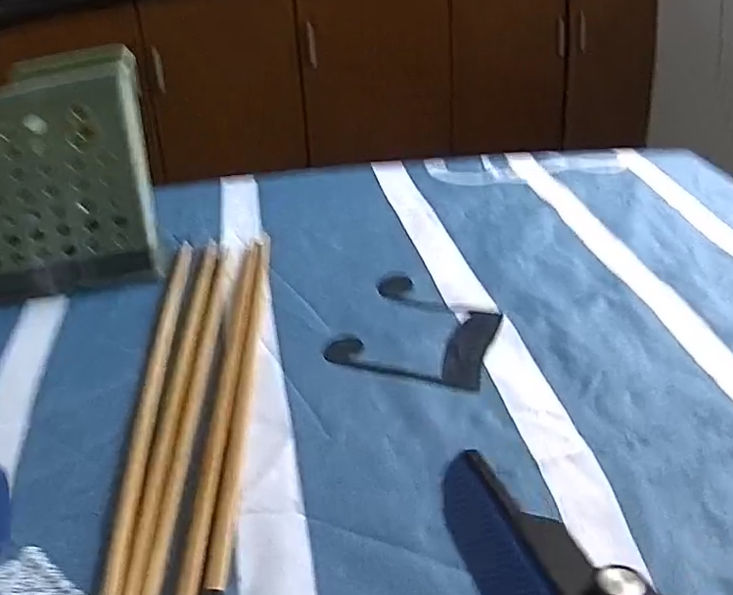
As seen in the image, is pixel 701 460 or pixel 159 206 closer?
pixel 701 460

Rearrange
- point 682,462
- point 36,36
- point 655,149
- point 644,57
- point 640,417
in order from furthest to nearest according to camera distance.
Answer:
point 655,149, point 644,57, point 36,36, point 640,417, point 682,462

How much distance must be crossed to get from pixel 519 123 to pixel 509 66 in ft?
0.569

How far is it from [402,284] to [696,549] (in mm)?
226

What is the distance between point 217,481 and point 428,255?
215 mm

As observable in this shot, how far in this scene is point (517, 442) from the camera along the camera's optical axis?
0.850 feet

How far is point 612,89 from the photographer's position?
5.471ft

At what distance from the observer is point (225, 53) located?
1.322 metres

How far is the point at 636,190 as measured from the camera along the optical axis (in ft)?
1.627

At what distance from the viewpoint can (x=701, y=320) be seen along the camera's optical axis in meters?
0.336

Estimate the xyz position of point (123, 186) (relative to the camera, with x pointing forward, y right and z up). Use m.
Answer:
(0.325, -0.138, 0.065)

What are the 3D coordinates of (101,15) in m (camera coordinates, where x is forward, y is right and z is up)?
(1.176, -0.575, 0.655)

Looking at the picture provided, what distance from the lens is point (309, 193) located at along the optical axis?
475mm

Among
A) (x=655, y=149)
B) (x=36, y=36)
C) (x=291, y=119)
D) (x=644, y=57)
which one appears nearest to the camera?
(x=36, y=36)

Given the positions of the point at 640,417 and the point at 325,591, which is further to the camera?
the point at 640,417

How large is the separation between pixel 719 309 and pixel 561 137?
149.3cm

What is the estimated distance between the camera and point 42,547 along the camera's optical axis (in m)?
0.199

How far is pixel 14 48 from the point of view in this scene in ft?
3.745

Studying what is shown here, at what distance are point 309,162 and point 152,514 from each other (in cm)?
139.3

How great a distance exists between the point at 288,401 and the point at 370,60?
1322mm

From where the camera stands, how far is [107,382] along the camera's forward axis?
0.931 ft

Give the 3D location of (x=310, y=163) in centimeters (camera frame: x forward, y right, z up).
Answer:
(153.9, -13.8, 34.5)

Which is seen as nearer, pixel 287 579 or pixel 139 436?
pixel 287 579
